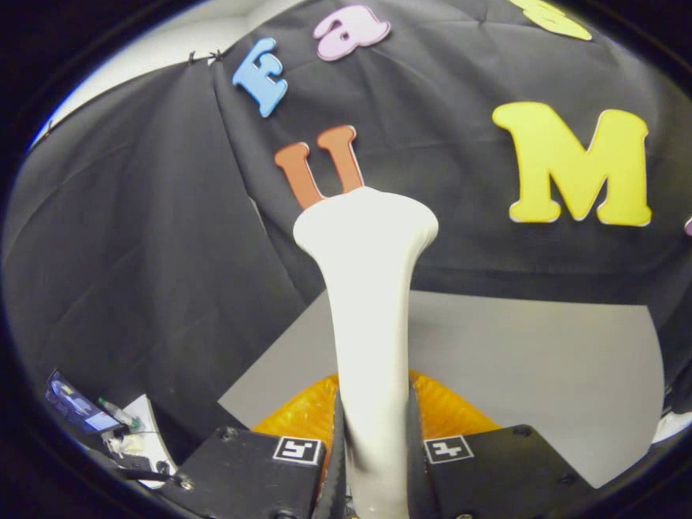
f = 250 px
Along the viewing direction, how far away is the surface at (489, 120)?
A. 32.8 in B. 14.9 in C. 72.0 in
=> B. 14.9 in
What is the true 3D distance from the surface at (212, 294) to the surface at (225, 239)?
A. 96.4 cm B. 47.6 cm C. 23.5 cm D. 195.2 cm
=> C. 23.5 cm
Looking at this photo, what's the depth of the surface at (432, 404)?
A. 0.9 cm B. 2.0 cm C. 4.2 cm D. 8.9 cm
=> D. 8.9 cm
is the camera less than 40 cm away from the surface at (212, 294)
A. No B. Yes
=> A. No
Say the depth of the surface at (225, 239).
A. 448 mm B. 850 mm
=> B. 850 mm
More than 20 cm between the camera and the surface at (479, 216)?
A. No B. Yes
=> B. Yes
